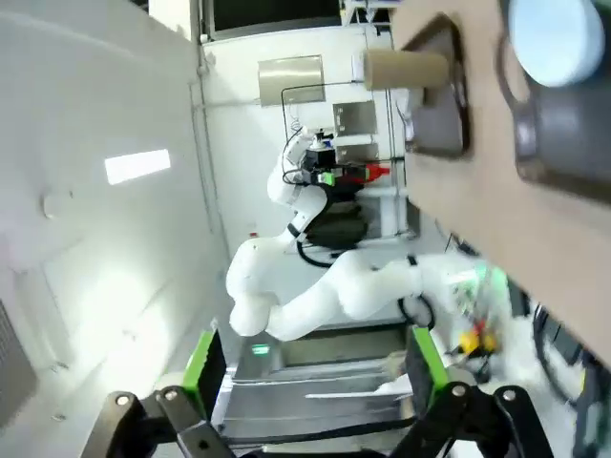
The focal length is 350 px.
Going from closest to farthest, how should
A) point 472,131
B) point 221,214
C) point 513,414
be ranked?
point 513,414 < point 472,131 < point 221,214

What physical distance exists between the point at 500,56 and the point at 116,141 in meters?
2.845

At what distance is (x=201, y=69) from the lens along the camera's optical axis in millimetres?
4231

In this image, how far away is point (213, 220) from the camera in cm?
472.3

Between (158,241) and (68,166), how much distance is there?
1358 mm

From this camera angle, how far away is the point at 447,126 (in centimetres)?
63.8

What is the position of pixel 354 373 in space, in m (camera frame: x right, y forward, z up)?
(0.527, 3.862, -1.624)

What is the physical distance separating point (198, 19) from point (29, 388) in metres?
4.269

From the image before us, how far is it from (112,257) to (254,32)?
3305 mm

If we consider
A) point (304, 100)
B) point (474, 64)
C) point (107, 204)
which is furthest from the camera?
point (304, 100)

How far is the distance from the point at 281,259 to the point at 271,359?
4.219 m

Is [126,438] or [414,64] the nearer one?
[126,438]

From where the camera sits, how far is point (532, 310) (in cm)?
60.6

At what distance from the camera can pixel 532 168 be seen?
0.345 metres

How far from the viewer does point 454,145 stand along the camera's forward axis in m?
0.615

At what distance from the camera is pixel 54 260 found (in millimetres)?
1680

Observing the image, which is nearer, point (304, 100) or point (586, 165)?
point (586, 165)

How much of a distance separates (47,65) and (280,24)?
306.4 centimetres

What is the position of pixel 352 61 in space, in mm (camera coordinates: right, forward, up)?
(549, 4053, 2252)

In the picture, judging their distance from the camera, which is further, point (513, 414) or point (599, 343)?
point (599, 343)

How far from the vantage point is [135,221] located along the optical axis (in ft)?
8.956

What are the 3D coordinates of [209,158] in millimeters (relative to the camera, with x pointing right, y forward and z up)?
(-1397, 4598, 1078)

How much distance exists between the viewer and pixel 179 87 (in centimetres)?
374.2
